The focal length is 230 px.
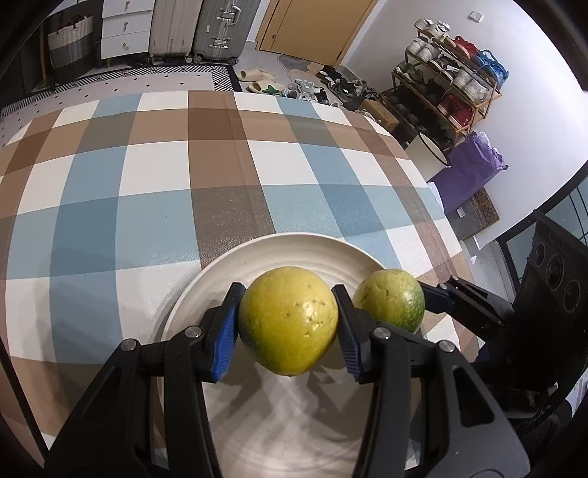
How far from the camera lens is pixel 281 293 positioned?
0.090 m

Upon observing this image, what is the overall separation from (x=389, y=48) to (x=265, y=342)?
241.0 centimetres

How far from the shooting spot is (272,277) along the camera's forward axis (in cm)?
9.8

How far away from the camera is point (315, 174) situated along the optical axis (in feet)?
0.808

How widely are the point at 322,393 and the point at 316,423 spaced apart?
1.01 inches

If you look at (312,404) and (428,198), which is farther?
(428,198)

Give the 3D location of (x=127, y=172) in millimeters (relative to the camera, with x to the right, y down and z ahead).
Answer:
(-145, -52, 163)

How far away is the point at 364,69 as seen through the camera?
1780 mm

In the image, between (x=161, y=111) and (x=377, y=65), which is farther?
(x=377, y=65)

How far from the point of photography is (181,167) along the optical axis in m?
0.187

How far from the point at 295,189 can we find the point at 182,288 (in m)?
0.141

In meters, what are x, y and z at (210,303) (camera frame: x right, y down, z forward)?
(-0.048, 0.045, 0.130)

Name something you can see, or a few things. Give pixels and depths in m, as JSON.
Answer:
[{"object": "yellow fruit", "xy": [288, 320], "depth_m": 0.084}, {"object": "white plate", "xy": [257, 257], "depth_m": 0.151}]

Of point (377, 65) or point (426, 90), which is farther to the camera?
point (377, 65)

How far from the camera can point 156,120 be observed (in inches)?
8.03

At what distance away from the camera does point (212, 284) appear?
0.426ft

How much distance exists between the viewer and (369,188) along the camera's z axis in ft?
0.896

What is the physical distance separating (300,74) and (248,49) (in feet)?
1.946
